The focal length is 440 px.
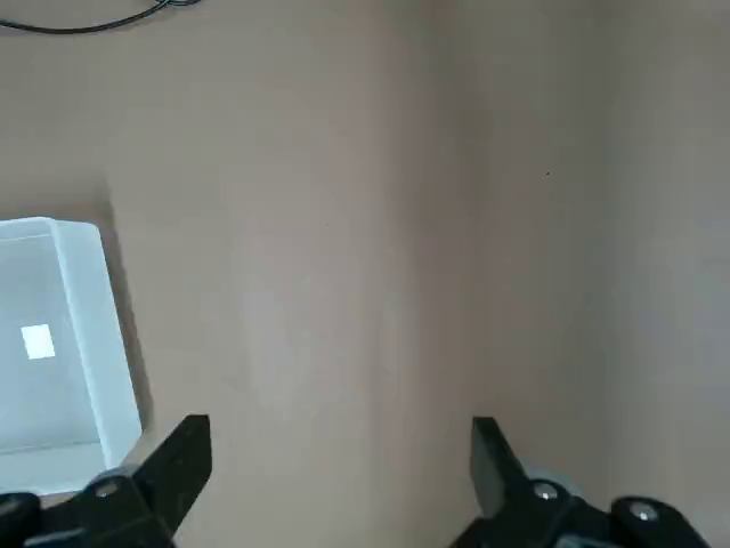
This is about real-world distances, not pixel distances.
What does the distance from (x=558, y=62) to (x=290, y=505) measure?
708 mm

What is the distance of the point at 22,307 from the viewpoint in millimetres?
584

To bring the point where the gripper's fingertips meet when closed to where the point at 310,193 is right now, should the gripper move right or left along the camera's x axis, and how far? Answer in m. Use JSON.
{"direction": "left", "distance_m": 0.065}

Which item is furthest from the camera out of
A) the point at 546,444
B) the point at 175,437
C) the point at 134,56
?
the point at 546,444

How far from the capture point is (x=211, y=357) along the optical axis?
60.6cm

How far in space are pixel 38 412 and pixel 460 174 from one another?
65.9 cm

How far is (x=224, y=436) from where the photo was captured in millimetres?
622

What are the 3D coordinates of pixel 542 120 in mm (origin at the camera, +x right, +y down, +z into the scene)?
(229, -209, 574)

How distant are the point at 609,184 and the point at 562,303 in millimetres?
170

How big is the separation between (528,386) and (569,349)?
77 mm

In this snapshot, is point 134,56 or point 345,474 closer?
point 134,56

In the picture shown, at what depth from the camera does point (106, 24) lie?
1.785 ft

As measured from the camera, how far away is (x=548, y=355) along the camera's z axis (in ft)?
2.03

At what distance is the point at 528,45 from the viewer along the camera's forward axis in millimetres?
561

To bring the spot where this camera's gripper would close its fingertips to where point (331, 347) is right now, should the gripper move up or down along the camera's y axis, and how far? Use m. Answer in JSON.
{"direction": "down", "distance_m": 0.042}

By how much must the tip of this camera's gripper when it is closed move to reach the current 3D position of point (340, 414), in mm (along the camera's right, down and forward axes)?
(-29, 138, 466)

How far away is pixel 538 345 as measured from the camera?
616mm

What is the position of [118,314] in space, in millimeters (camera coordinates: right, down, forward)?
(-336, 46, 594)

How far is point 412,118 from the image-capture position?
1.868ft

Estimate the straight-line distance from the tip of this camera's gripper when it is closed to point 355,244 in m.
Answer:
0.45

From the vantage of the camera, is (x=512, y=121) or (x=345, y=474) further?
(x=345, y=474)

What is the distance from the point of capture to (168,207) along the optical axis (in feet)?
1.89

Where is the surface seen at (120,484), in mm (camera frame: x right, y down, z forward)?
(-56, 46, 99)

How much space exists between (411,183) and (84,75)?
43.3 cm

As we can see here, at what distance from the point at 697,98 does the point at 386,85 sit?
409mm

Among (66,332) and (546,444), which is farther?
(546,444)

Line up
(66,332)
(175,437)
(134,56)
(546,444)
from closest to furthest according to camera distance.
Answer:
(175,437) → (134,56) → (66,332) → (546,444)
